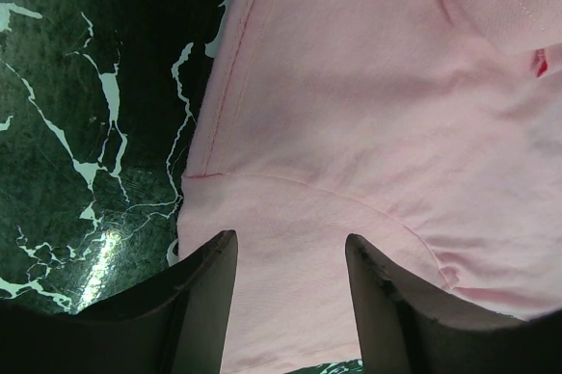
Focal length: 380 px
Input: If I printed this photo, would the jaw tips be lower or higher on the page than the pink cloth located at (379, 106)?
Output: Lower.
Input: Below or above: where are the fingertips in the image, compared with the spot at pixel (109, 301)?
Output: Above.
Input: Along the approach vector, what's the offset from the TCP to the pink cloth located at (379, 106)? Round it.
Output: Around 2 inches.
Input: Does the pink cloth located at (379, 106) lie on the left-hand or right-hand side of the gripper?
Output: Right.
